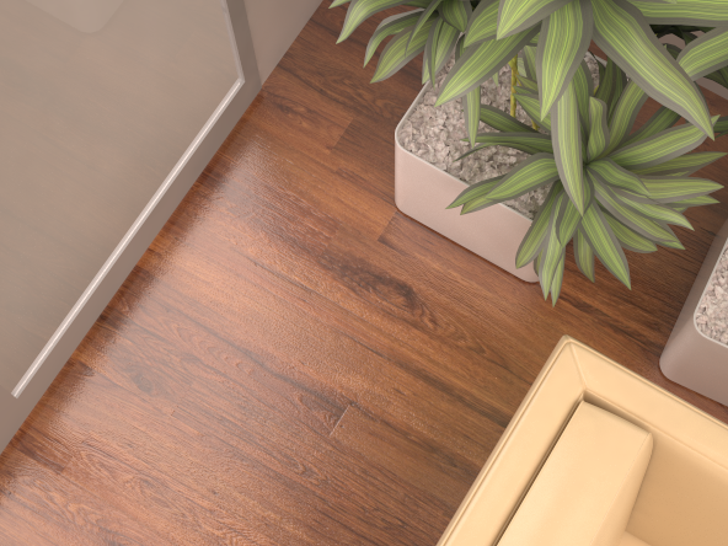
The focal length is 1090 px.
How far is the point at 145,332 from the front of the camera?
103 inches

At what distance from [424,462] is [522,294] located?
18.8 inches

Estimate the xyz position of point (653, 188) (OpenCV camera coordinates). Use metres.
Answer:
(0.51, -0.15, 1.94)

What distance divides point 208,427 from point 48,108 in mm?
823

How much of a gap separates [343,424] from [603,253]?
2.47ft

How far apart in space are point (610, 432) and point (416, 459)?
2.92 ft

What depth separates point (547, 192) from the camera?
2399mm

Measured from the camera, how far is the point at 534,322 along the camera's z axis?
260 centimetres

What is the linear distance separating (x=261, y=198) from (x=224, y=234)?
5.0 inches

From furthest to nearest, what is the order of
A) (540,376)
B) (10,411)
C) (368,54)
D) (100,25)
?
(10,411), (100,25), (368,54), (540,376)

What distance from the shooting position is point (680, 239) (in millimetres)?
2671

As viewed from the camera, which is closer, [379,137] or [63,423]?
[63,423]

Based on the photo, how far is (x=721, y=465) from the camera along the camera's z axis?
1658 millimetres

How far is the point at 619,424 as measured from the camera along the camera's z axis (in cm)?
165

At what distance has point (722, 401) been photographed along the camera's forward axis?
2.48m

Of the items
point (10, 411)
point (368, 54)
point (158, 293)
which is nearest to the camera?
point (368, 54)

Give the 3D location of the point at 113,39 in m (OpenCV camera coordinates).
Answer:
(-0.46, -0.42, 2.13)

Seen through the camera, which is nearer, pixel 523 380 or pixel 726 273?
pixel 726 273

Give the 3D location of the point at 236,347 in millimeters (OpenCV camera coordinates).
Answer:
(-300, 177, 2590)

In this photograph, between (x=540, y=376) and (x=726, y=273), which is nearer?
(x=540, y=376)

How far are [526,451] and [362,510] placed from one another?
0.85 meters

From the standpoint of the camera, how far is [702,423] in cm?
168

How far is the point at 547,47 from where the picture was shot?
136 centimetres
